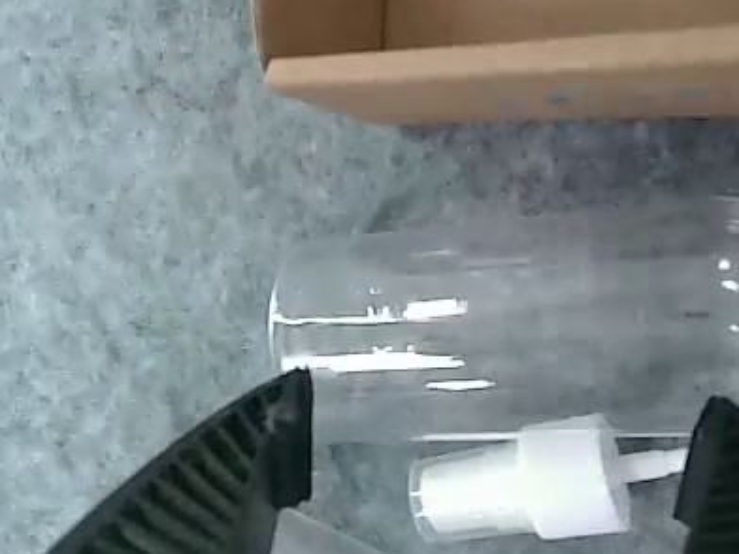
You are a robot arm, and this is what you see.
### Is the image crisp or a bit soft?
A bit soft and grainy.

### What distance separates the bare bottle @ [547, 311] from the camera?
around 18.2 cm

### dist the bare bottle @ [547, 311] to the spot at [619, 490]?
around 4.0 cm

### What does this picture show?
A clear plastic bottle and a white spray pump top lie on a speckled grey surface between two black gripper fingers, with an open cardboard box at the top.

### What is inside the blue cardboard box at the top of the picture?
The box is brown, and looks empty.

